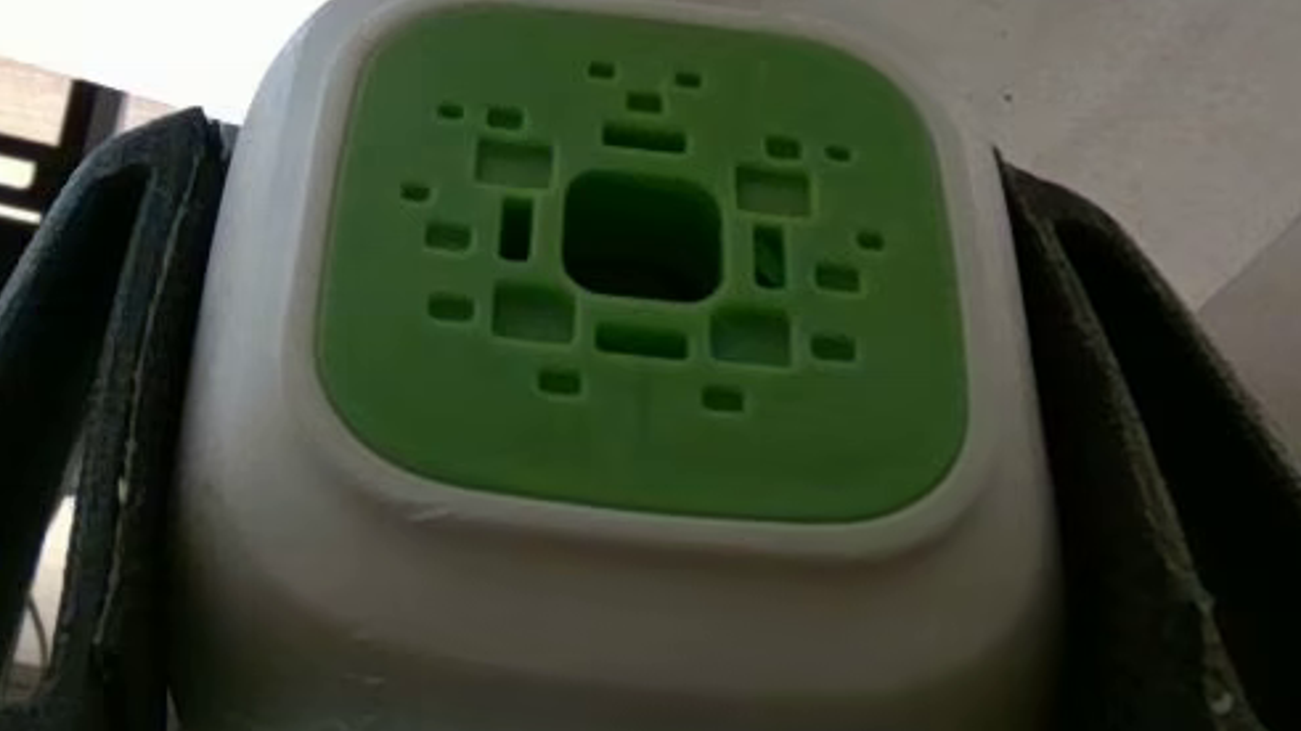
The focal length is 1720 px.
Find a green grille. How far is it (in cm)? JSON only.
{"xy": [639, 308], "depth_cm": 10.2}
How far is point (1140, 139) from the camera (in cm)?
21.5
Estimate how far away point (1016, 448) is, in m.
0.102
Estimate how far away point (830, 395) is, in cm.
10.0
